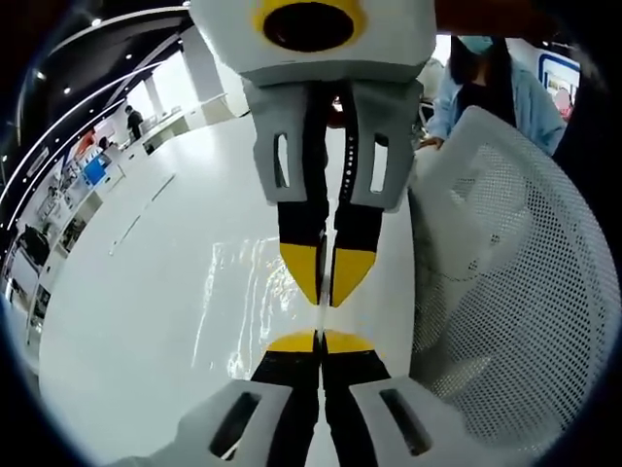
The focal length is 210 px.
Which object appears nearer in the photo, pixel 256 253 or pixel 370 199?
pixel 370 199

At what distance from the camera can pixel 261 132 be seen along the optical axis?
0.292 ft

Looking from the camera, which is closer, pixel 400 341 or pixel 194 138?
pixel 400 341

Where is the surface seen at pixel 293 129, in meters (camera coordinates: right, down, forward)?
(-0.011, -0.049, 0.087)

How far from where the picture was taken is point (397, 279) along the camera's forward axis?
19.3cm

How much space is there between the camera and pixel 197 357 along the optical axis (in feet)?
0.521

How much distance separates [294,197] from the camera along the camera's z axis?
0.103 metres

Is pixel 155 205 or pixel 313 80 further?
pixel 155 205

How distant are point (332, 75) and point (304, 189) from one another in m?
0.057

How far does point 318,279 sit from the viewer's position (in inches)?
4.84

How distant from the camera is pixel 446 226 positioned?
0.197 meters

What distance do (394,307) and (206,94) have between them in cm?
491.6

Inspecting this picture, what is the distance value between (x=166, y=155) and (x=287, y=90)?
0.917 metres

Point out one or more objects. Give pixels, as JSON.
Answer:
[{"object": "white perforated mesh basket", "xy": [505, 271]}, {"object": "clear plastic zip bag", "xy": [244, 292]}, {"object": "white table", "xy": [146, 321]}, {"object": "light blue coat", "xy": [526, 100]}]

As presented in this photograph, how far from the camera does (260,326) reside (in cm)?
18.0

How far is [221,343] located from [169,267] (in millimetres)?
157

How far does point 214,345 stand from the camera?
0.168 m

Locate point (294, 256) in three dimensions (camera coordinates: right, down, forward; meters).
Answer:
(-0.013, 0.012, 0.117)
